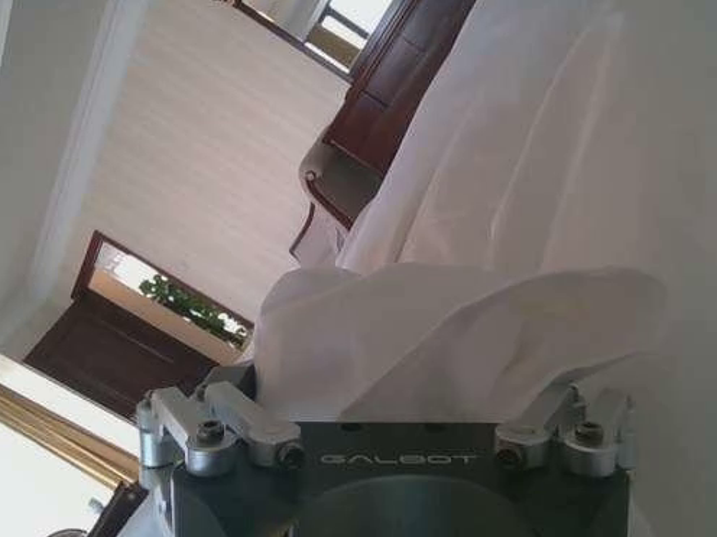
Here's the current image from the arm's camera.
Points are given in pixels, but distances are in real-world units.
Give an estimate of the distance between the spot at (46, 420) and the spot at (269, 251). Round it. It's about 2.4 m.
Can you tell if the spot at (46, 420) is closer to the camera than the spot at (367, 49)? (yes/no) No.
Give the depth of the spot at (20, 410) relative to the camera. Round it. Approximately 4.6 m.
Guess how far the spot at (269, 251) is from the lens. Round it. It's 4.2 m away.
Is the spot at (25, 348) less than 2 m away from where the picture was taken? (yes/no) No.
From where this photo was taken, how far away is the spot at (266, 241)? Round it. 4.2 m or so.
